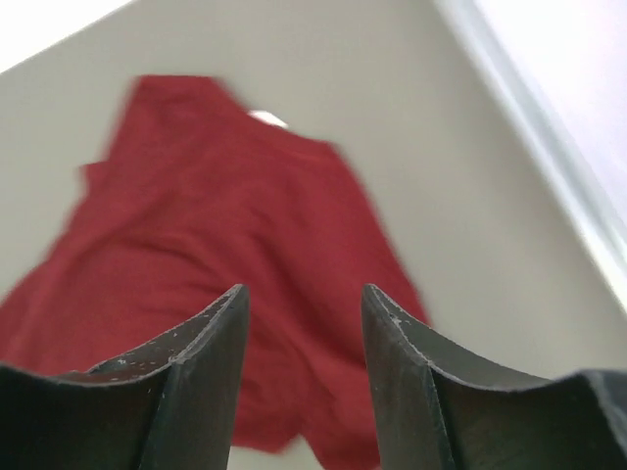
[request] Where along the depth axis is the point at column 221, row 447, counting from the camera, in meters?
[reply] The point at column 221, row 447 sits about 0.103 m away.
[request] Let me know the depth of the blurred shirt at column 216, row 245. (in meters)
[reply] It's roughly 0.377 m from the lens.
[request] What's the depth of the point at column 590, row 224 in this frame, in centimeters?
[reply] About 33.6 cm.
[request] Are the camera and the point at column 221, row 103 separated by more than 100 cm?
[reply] no
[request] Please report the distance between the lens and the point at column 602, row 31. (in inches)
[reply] Depth: 12.1 in.
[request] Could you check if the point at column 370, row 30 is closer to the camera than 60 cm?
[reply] yes
